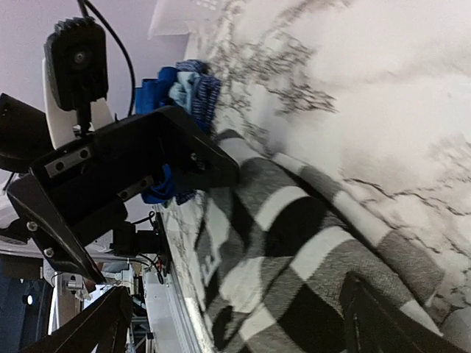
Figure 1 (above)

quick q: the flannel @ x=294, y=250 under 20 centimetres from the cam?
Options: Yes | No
Yes
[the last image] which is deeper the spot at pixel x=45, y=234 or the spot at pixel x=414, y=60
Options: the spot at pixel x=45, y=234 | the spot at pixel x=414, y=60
the spot at pixel x=45, y=234
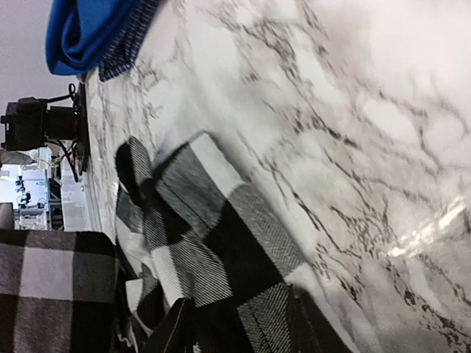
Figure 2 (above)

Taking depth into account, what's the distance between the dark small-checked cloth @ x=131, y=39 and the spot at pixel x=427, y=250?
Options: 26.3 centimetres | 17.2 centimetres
26.3 centimetres
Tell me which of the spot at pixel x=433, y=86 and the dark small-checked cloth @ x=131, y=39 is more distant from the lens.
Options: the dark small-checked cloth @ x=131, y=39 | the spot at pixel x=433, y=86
the dark small-checked cloth @ x=131, y=39
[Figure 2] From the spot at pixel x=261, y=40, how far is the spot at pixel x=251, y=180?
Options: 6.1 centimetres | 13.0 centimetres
6.1 centimetres
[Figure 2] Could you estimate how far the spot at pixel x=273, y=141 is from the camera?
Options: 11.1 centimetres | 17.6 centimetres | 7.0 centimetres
11.1 centimetres
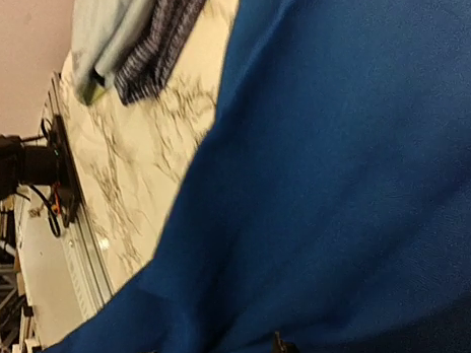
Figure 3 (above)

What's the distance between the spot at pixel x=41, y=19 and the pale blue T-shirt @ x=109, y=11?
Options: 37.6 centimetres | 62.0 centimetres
37.6 centimetres
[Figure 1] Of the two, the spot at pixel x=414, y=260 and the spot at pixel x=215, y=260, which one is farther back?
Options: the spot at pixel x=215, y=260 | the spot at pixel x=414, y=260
the spot at pixel x=215, y=260
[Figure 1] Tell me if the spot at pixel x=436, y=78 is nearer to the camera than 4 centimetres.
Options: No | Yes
No
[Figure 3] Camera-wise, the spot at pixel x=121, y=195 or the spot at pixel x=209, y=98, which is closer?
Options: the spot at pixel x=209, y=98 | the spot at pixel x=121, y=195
the spot at pixel x=209, y=98
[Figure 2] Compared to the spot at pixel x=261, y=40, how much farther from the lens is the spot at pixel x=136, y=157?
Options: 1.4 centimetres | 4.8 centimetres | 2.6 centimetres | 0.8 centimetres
4.8 centimetres
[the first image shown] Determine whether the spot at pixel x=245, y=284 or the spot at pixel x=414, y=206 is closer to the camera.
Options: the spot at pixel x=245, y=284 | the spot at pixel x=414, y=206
the spot at pixel x=414, y=206
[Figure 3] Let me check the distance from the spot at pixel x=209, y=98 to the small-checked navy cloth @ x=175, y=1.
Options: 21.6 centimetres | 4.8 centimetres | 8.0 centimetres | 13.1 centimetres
8.0 centimetres
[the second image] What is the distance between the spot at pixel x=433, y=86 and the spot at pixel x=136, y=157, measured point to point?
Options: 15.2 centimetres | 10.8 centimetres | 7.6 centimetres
15.2 centimetres
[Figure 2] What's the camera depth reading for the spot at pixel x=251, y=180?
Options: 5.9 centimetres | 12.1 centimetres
12.1 centimetres
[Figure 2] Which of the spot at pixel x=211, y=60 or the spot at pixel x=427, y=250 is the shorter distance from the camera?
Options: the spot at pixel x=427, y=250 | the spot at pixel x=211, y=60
the spot at pixel x=427, y=250
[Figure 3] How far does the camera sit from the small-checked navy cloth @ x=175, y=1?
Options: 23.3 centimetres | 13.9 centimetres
23.3 centimetres
